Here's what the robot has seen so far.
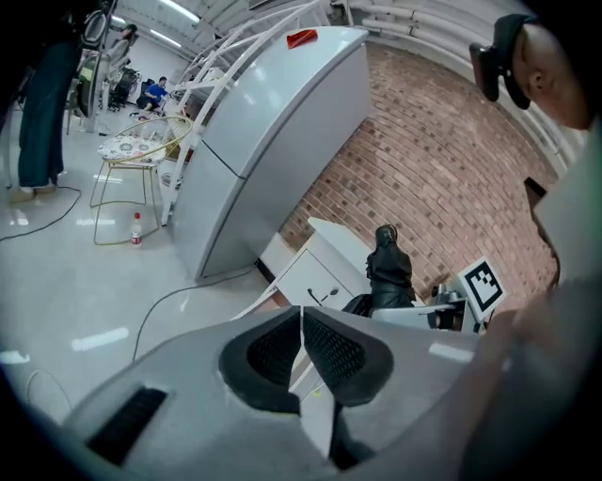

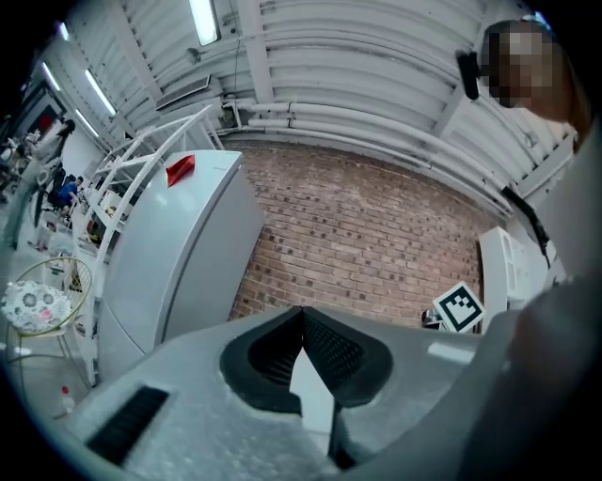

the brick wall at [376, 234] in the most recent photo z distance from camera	1021 mm.
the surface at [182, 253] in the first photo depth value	720 mm.
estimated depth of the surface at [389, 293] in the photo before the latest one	184 mm.
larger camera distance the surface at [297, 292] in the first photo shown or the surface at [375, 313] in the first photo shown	The surface at [297, 292] in the first photo shown.
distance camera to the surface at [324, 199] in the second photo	1151 mm.
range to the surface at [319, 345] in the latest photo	83 mm.
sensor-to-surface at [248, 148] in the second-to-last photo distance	446 mm.
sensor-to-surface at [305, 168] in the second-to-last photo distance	745 mm.
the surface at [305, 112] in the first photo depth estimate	451 mm.
